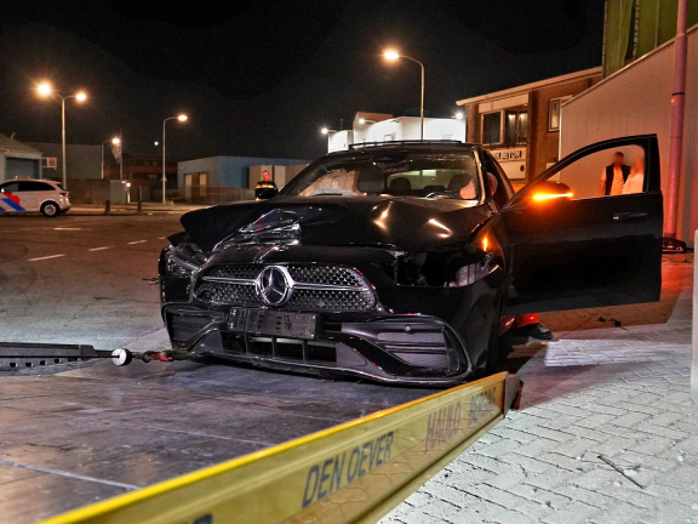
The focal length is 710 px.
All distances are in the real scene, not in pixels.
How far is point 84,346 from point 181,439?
2.69 metres

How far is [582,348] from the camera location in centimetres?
559

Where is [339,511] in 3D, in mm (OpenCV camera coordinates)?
(-25, 687, 1950)

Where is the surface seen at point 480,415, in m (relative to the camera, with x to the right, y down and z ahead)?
(0.63, 0.73, 3.39)

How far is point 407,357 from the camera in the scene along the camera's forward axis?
3.68m

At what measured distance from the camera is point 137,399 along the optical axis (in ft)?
12.0

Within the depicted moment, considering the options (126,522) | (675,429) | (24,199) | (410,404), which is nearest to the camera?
(126,522)

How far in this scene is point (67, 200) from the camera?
2864cm

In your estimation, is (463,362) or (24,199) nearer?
(463,362)

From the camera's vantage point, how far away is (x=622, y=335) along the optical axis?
19.9ft

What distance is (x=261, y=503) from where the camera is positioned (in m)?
1.55

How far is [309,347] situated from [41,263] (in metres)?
9.04

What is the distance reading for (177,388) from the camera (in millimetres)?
4053

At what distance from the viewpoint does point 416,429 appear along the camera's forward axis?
101 inches

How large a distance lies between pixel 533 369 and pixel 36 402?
127 inches

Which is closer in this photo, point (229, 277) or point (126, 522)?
point (126, 522)

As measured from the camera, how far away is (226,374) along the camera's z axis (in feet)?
15.1

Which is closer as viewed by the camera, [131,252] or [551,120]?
[131,252]

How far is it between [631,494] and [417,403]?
3.20 feet

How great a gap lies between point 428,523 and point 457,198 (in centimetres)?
275

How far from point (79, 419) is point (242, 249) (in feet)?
4.55

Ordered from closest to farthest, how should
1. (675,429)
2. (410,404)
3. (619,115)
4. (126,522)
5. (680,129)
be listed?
1. (126,522)
2. (410,404)
3. (675,429)
4. (680,129)
5. (619,115)

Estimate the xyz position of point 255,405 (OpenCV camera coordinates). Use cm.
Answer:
(-47, 72, 355)
